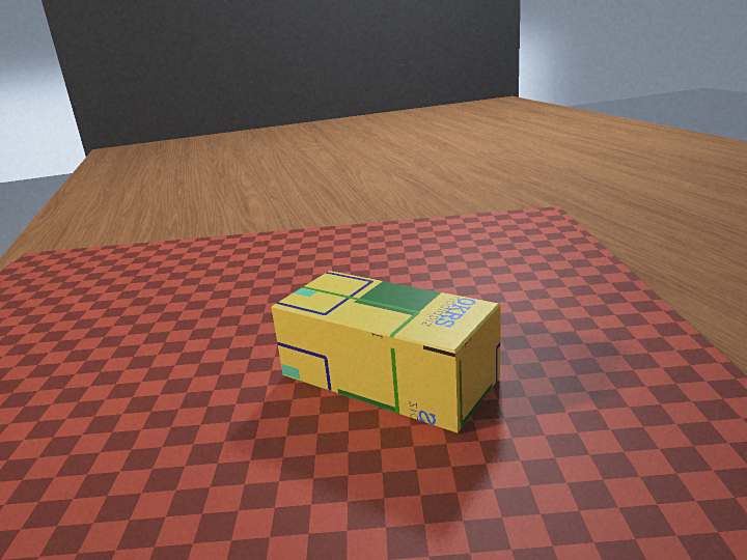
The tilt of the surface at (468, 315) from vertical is 90 degrees.
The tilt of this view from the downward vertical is 66 degrees.
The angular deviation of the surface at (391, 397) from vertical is 0 degrees.
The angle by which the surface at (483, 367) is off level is 90 degrees.
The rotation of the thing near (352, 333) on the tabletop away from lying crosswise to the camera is 33 degrees.
